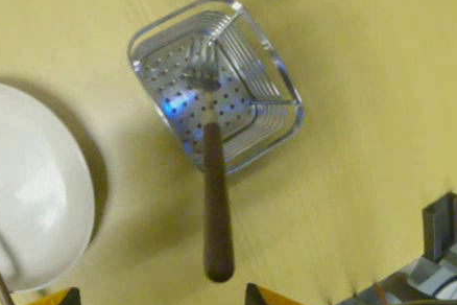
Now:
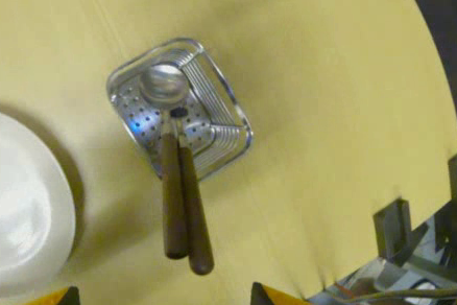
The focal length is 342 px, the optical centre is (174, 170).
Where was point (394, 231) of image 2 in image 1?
[443, 228]
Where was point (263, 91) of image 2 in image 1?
[309, 70]
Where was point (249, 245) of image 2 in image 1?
[291, 237]
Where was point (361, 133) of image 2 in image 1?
[413, 117]
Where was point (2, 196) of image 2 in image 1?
[15, 180]
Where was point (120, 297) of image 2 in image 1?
[143, 292]
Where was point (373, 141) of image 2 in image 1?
[425, 127]
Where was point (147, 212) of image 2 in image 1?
[176, 199]
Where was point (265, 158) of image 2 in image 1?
[310, 141]
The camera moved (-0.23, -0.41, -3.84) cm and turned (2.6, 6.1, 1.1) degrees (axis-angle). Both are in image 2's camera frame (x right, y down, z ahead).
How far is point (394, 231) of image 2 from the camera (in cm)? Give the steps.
Same point in image 1: (443, 228)
Lens distortion: too large to triangulate
Depth ≈ 37.8 cm
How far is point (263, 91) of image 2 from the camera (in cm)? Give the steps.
Same point in image 1: (309, 70)
Lens distortion: too large to triangulate
Depth ≈ 33.7 cm
